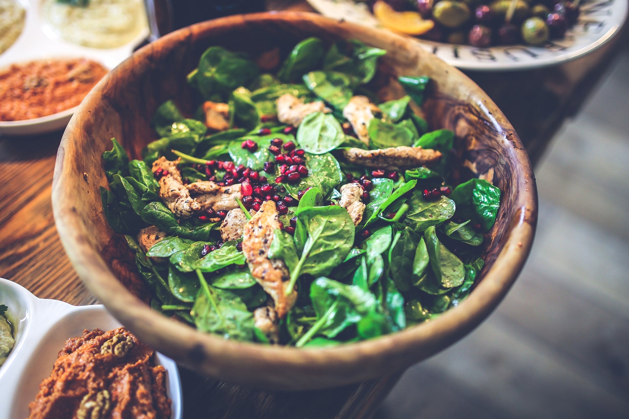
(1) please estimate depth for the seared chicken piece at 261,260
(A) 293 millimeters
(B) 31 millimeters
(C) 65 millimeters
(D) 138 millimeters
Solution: A
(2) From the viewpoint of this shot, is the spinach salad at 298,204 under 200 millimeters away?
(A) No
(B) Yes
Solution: A
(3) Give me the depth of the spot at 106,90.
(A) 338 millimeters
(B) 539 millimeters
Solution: A
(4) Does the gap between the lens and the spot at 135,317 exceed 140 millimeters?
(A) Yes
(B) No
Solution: A
